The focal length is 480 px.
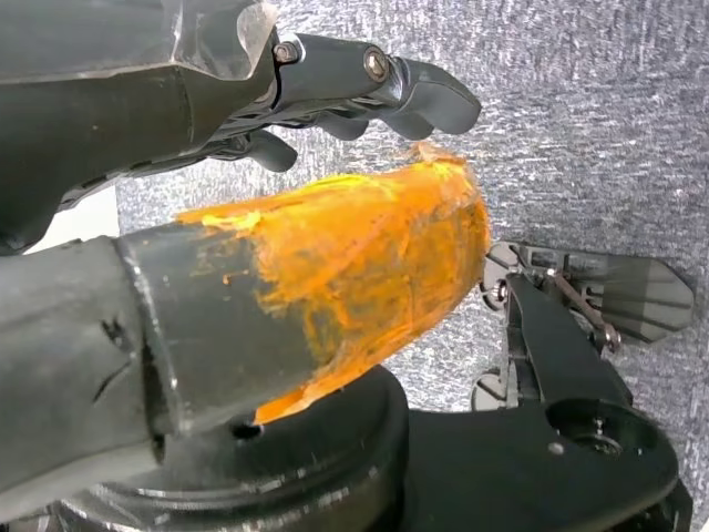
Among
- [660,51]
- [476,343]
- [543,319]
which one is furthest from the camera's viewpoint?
[476,343]

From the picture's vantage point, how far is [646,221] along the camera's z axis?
582 mm

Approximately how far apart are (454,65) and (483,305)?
0.36 metres

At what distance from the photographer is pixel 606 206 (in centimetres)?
60.8

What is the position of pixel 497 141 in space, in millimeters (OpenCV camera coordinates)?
(205, -179, 687)

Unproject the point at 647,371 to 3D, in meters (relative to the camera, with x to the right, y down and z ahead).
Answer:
(0.374, 0.135, 0.612)

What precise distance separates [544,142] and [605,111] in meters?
0.08

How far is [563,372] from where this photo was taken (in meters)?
0.31

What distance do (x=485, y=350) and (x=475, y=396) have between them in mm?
80

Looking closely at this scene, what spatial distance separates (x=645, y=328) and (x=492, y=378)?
0.24 meters

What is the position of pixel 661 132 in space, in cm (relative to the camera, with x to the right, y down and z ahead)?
(35.9, -15.6, 55.8)

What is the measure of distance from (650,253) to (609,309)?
0.274ft

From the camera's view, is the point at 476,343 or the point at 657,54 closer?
the point at 657,54

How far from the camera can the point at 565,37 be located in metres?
0.61

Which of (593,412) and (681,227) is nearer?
(593,412)

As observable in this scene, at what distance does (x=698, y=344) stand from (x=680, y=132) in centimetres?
25.0

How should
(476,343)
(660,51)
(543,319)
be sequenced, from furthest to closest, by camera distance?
1. (476,343)
2. (660,51)
3. (543,319)

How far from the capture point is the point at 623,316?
1.951 feet

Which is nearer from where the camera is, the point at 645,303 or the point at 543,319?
the point at 543,319

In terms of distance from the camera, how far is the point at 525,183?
2.201 feet

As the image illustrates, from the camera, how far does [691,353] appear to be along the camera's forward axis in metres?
0.58

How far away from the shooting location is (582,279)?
0.62m

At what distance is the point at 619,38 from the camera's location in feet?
1.87
